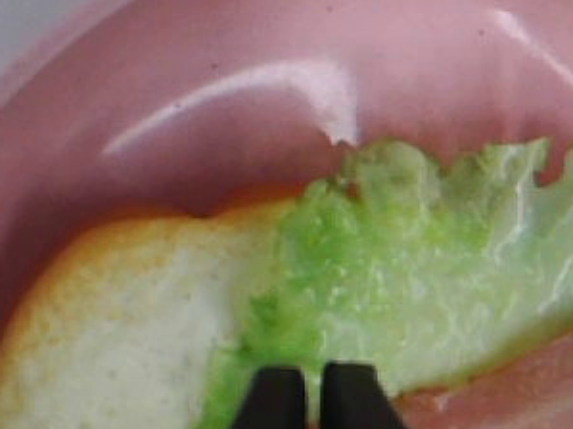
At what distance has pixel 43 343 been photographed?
14.3 cm

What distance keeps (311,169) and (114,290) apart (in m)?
0.045

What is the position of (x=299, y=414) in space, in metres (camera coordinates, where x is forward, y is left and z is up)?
(0.103, -0.001, -0.022)

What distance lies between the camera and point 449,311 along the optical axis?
0.527 feet

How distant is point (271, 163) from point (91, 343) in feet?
0.150

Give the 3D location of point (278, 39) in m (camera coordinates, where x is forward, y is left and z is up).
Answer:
(0.163, 0.001, 0.030)

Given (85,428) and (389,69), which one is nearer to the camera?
(85,428)

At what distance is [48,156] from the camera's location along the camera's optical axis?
0.490ft

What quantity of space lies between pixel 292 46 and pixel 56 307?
6.0 cm

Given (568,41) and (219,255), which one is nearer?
(219,255)

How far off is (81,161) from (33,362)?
3.3cm

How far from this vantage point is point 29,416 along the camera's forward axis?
14.3cm

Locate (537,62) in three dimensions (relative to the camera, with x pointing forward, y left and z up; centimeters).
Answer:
(17.9, -4.8, 2.9)

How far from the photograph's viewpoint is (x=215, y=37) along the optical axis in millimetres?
157

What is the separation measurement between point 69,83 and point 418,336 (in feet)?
0.229

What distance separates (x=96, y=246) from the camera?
0.474 ft

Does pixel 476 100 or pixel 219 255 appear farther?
pixel 476 100

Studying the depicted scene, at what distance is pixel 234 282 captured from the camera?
0.494 ft

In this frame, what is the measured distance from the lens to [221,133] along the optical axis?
163 millimetres

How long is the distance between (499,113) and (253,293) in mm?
64

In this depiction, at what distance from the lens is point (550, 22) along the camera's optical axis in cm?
17.4
